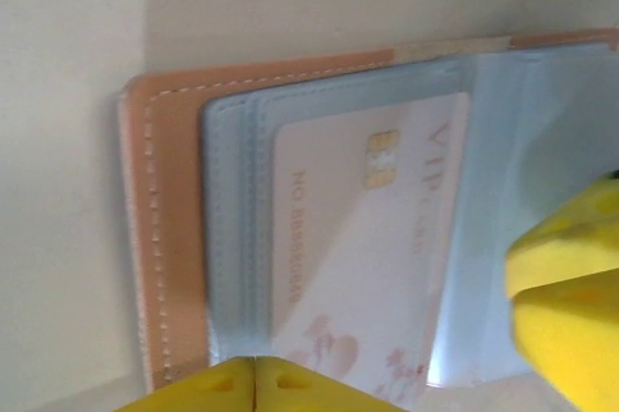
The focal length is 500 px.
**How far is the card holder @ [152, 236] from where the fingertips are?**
3.4 cm.

